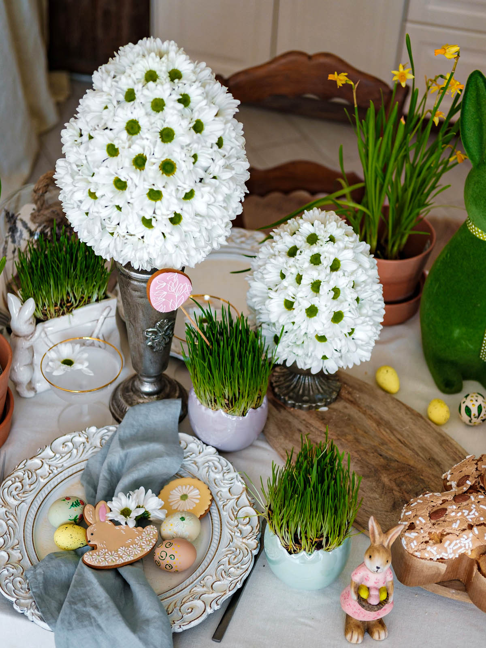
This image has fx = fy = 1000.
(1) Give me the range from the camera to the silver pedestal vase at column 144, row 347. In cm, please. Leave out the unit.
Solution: 126.4
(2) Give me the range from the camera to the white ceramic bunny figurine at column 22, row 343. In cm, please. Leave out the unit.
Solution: 130.5
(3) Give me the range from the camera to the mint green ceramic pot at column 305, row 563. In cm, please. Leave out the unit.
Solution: 109.9
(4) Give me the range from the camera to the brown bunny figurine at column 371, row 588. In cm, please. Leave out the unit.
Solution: 106.0
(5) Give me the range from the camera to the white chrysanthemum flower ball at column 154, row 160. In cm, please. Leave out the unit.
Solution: 106.6
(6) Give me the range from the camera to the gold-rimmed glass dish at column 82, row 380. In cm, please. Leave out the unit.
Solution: 130.5
